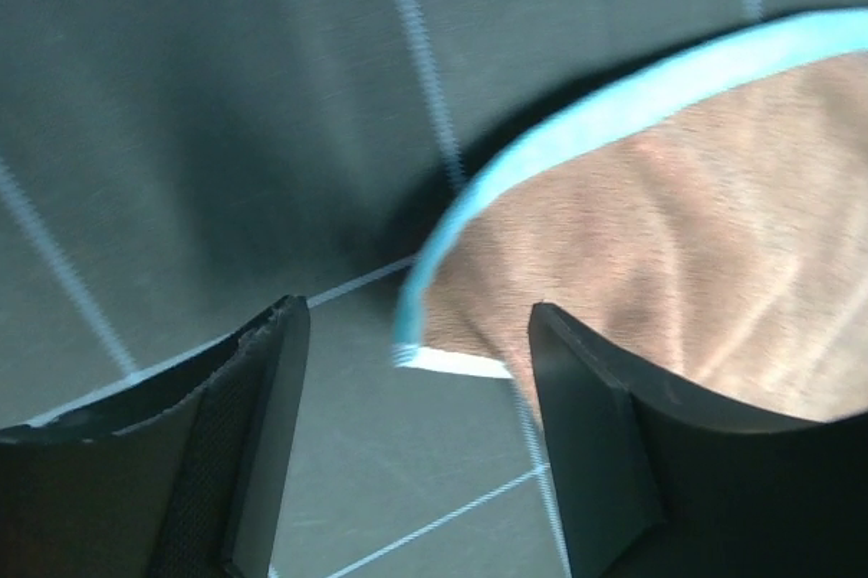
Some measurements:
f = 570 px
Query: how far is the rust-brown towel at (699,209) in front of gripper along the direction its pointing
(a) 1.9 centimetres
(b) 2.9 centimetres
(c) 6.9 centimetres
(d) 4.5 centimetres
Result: d
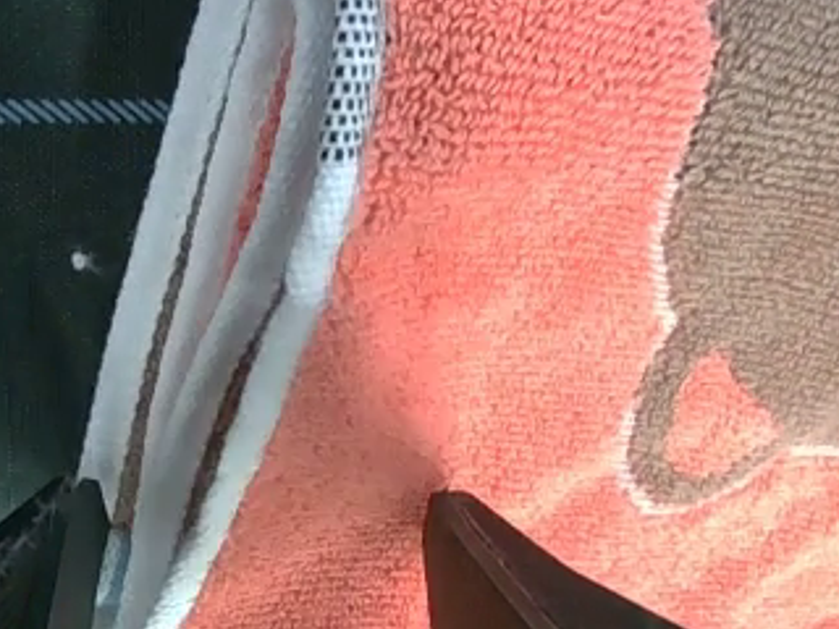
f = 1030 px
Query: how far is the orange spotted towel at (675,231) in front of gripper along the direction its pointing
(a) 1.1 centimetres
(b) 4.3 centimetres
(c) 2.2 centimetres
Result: c
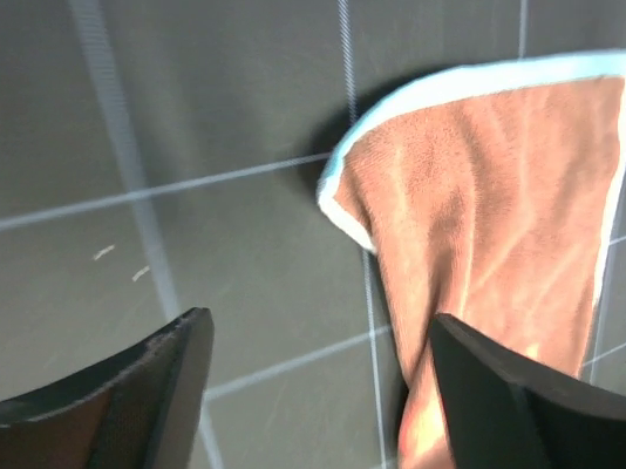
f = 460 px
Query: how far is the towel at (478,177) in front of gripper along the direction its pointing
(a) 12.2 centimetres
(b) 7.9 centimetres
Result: a
